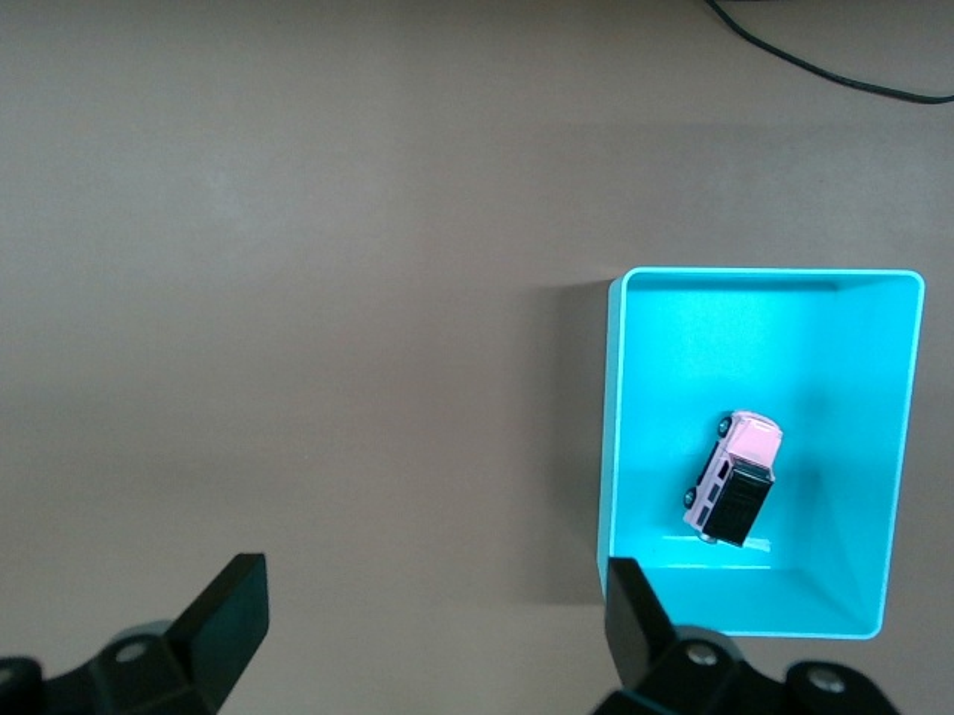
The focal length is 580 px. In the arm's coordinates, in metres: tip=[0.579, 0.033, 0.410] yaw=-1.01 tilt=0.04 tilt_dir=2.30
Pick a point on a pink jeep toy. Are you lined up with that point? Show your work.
Pink jeep toy: at (723, 502)
Spot straight below the gripper: (480, 372)
Gap right in the image ≈ 0.213 m
Gap up in the image ≈ -0.108 m
Image right, in the arm's axes = (cos(yaw), sin(yaw)) = (cos(-1.01), sin(-1.01)) = (0.532, -0.847)
Image up, in the arm's axes = (-sin(yaw), cos(yaw)) = (0.847, 0.532)
Move = gap right · image right + gap up · image up = 0.213 · (0.532, -0.847) + (-0.108) · (0.847, 0.532) = (0.022, -0.238) m
New position = tip + move = (0.579, 0.033) + (0.022, -0.238) = (0.601, -0.205) m
Length of the move = √(0.022² + (-0.238)²) = 0.239 m
Lined up (within 0.02 m)? 0.239 ≥ 0.02, so no
